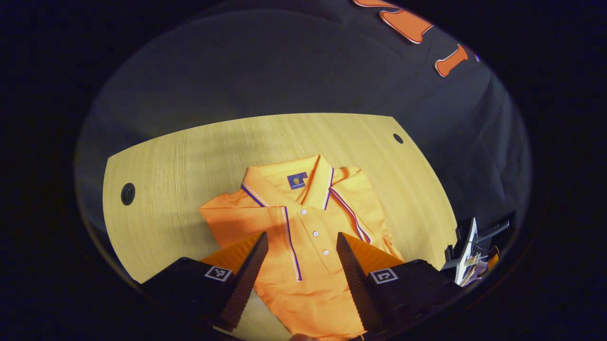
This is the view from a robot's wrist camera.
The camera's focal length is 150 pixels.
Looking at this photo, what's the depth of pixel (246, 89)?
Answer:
25.9cm
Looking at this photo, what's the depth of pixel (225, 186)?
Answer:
25.5cm
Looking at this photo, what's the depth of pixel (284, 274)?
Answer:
19.3cm
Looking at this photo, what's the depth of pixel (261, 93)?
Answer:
28.7cm
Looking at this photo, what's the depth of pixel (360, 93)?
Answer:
38.5cm
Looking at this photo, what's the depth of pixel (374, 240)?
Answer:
26.2cm
